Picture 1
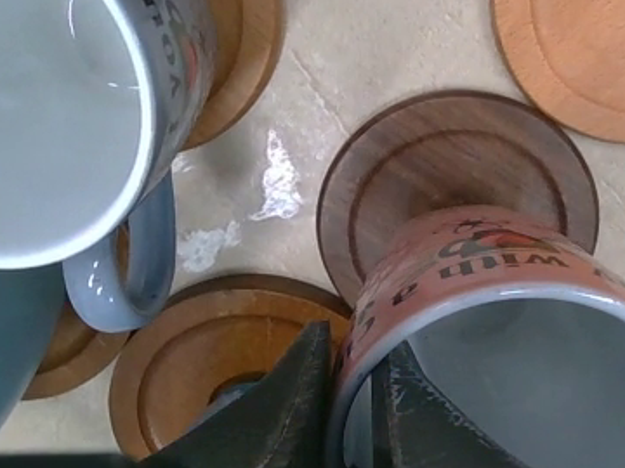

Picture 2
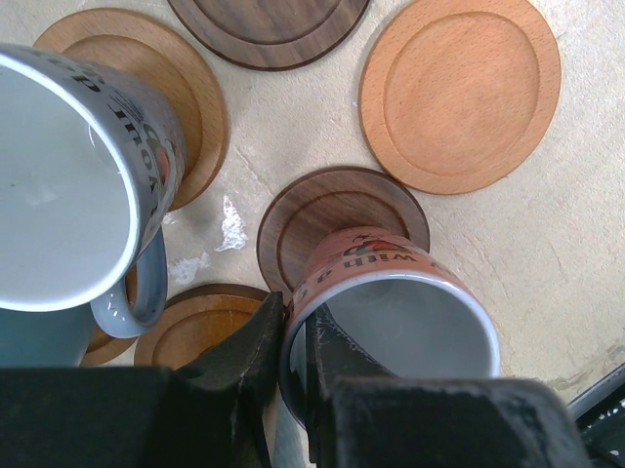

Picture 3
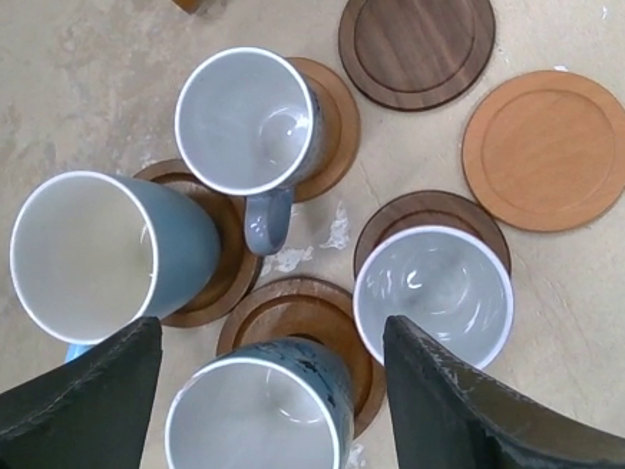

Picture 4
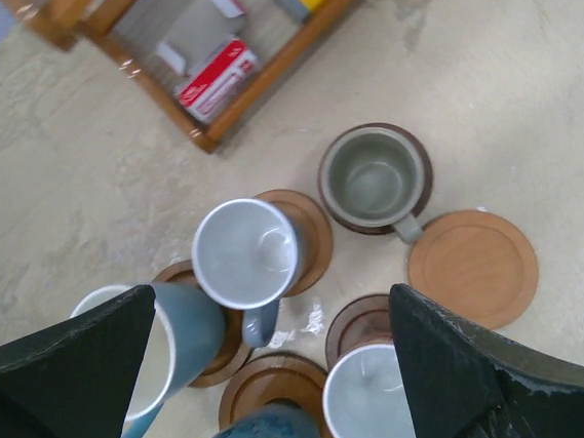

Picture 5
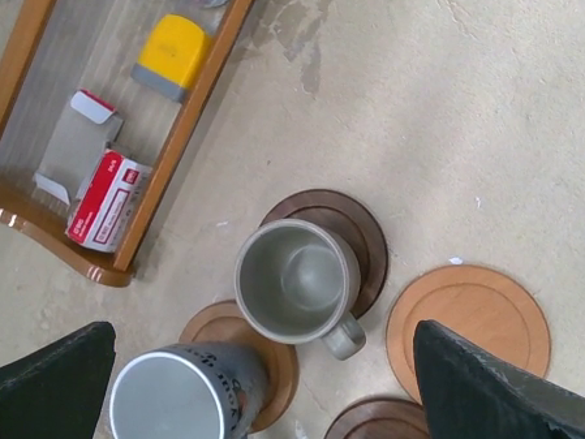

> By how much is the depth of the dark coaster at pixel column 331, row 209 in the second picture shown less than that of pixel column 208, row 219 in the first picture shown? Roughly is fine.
4 centimeters.
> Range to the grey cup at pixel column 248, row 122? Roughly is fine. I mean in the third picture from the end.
~32 centimeters.
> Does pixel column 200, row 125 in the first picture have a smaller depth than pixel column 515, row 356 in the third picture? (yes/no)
Yes.
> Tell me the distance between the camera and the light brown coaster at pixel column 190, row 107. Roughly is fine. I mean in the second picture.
~17 centimeters.
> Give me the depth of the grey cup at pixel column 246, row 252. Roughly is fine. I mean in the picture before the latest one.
~31 centimeters.
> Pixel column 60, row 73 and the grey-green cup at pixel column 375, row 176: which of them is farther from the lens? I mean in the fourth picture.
Pixel column 60, row 73.
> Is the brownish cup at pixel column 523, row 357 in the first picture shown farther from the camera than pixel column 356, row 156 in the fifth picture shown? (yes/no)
No.
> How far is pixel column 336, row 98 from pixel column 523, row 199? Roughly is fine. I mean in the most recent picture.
~13 centimeters.
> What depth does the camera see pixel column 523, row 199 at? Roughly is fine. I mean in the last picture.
~29 centimeters.
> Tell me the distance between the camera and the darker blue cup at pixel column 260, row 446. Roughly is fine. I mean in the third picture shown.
~31 centimeters.
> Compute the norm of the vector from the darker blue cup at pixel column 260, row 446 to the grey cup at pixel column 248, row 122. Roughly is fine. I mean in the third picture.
~18 centimeters.
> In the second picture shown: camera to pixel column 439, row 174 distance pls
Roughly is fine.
~18 centimeters.
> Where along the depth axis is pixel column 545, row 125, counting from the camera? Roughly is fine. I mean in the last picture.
~29 centimeters.
